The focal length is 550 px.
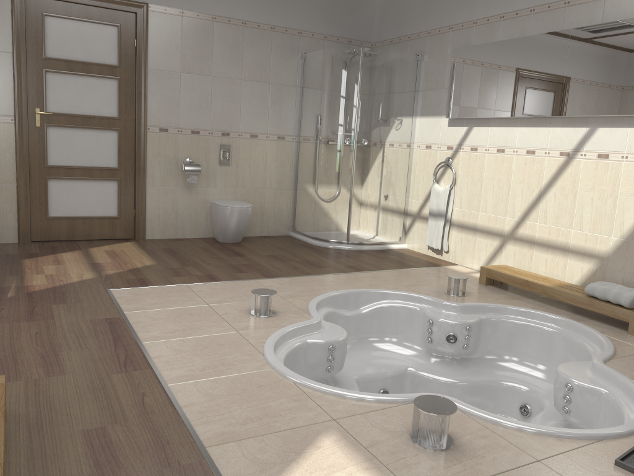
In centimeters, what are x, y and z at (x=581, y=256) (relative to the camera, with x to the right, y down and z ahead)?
(188, 13, 390)

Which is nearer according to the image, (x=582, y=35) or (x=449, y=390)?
(x=449, y=390)

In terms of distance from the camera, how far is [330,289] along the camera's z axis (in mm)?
3859

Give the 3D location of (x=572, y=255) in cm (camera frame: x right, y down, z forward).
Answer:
(184, 12, 397)

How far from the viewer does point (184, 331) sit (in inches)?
112

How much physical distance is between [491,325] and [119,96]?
12.1ft

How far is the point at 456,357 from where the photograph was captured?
3.60 m

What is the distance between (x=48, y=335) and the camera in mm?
2667

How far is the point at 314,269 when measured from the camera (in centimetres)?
444

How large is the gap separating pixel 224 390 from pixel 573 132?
123 inches

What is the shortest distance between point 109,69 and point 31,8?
73cm

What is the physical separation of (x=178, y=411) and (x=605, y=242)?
3079 millimetres

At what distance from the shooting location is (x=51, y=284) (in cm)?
353

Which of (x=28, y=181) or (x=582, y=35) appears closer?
(x=582, y=35)

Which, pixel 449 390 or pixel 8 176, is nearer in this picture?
pixel 449 390

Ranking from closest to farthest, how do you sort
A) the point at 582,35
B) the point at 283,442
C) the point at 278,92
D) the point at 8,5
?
the point at 283,442, the point at 582,35, the point at 8,5, the point at 278,92

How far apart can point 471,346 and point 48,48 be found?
4113mm

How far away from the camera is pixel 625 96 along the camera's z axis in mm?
3506

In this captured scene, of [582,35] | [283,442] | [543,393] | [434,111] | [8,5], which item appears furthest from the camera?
[434,111]

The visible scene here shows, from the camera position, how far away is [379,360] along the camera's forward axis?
366 centimetres

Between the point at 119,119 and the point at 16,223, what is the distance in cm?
126

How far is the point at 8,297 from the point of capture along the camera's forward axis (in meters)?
3.22

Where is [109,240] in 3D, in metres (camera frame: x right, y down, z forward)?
(-1.92, 0.02, 5.10)
